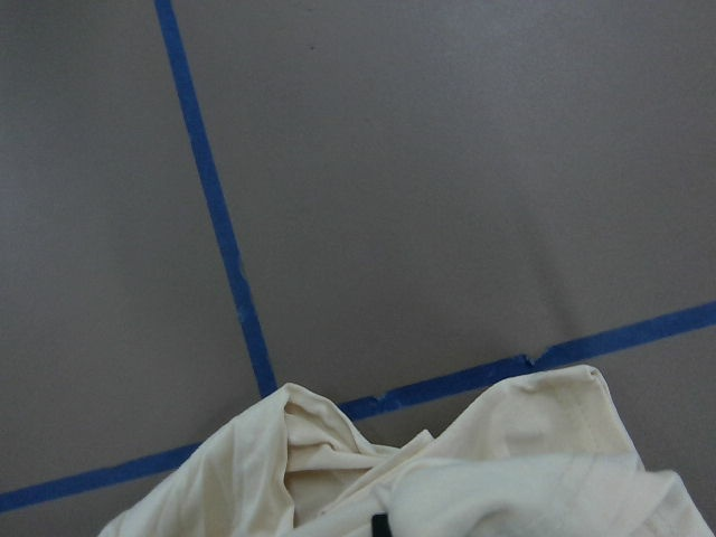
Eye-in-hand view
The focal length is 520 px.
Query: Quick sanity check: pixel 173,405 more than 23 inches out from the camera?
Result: no
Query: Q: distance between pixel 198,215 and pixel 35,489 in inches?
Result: ~6.7 inches
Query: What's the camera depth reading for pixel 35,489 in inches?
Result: ~10.8 inches
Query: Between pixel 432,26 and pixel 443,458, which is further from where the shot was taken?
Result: pixel 432,26
